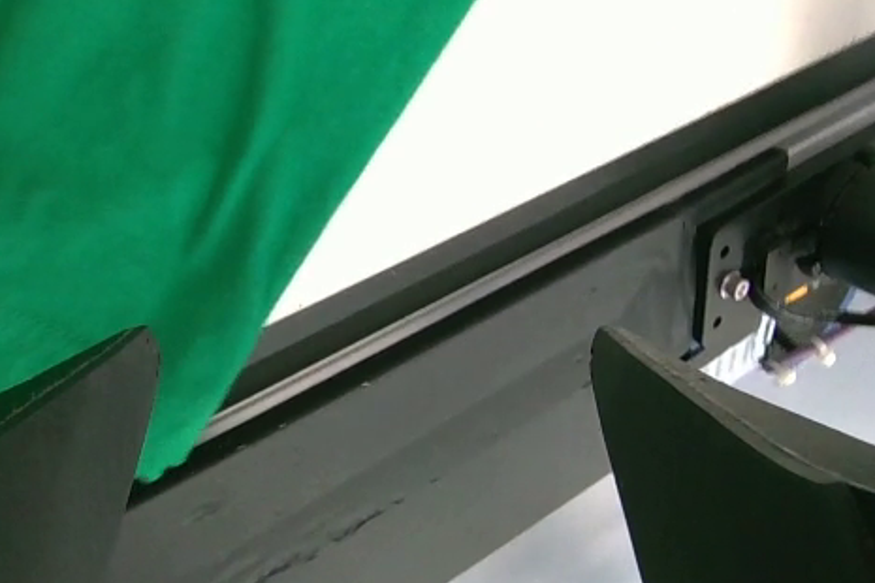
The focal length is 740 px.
Q1. What is the current distance between the fingertips and the dark rail at (525, 288)? Reply in plain English.
A1. Distance from the fingertips to the dark rail at (525, 288): 0.147 m.

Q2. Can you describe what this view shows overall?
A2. Two dark gripper fingers reach in from the bottom corners, on either side of a long grey and black beam that runs diagonally across the view. Green cloth hangs over a bright white surface and the edge of the beam at the left. At the right, a dark bracket with a bolt and a cable is fixed to the beam.

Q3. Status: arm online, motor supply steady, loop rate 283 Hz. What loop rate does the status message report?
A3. 283 Hz

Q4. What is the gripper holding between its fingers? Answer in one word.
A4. Nothing

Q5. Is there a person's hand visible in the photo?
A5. No, there is no hand in view.

